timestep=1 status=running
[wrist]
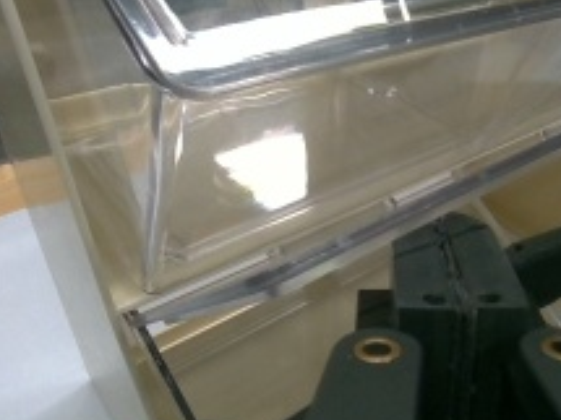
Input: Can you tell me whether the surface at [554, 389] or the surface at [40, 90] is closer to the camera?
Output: The surface at [554, 389], by the look of it.
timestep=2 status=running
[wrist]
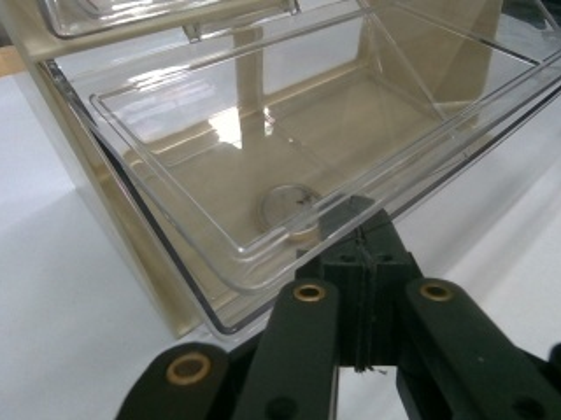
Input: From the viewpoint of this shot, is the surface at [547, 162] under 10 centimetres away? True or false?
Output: False
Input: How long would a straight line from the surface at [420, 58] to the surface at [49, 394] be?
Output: Around 32.6 centimetres, point to point.
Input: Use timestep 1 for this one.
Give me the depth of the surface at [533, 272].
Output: The camera is 16.5 centimetres from the surface at [533, 272].
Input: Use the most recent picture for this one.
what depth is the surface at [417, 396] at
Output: Around 6.8 centimetres.
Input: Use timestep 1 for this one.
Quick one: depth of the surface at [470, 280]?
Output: Estimated at 8.5 centimetres.
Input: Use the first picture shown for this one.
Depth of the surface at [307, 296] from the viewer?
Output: Somewhere near 31.9 centimetres.
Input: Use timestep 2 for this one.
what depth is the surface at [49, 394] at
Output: Maybe 17.2 centimetres.
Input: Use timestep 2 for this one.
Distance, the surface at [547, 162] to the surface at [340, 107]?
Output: approx 16.6 centimetres
